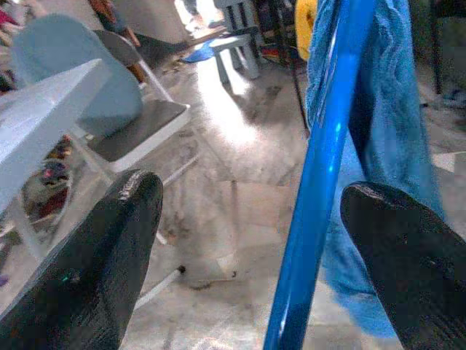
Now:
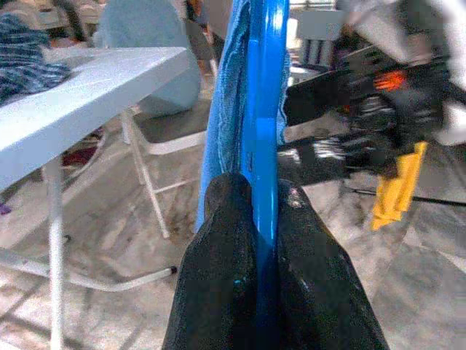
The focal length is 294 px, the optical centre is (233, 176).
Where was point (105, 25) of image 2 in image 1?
[20, 65]
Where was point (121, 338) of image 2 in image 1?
[157, 348]
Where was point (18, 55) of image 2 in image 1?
out of view
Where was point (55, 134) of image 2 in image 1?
out of view
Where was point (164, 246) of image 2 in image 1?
[166, 251]
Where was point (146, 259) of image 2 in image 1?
[154, 270]
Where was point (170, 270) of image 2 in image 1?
[178, 271]
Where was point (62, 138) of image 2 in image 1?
[6, 186]
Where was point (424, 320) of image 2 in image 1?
hidden
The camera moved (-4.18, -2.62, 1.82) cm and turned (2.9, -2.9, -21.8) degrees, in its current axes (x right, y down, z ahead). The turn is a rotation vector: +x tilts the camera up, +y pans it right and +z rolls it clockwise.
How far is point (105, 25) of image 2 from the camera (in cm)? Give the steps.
Match in image 1: (20, 65)
Lens distortion: small
With the camera's turn undone = (20, 65) rotated by (-2.9, 2.9, 21.8) degrees = (96, 20)
Parallax in x = 96 − 105 = -9 px, too small to triangulate
Depth ≈ 102.9 cm
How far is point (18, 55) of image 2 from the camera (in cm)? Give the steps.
Match in image 1: out of view, so can't triangulate
Depth ≈ 49.3 cm
